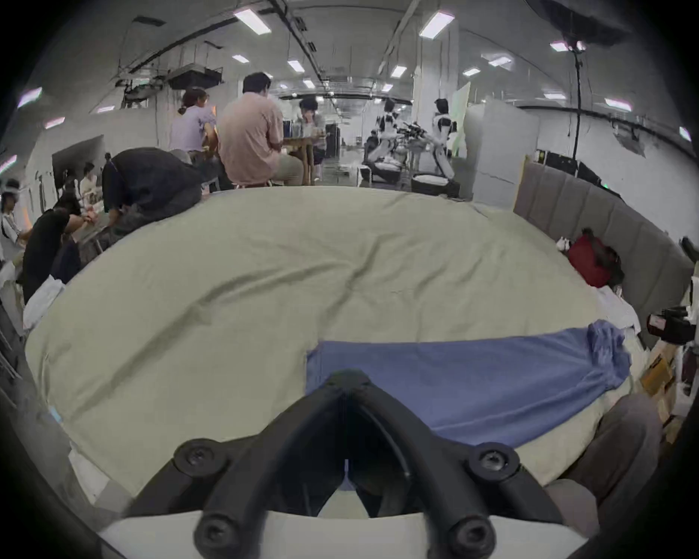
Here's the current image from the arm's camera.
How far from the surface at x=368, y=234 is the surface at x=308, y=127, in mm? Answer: About 1636 millimetres.
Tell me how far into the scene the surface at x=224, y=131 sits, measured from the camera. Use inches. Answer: Around 40.5 inches.
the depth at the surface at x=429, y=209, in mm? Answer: The camera is 847 millimetres from the surface at x=429, y=209.
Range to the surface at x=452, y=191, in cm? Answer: 267.0 centimetres or so.
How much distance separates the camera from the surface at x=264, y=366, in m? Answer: Maybe 0.249 metres.
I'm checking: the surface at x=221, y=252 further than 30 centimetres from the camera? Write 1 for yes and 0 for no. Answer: 1
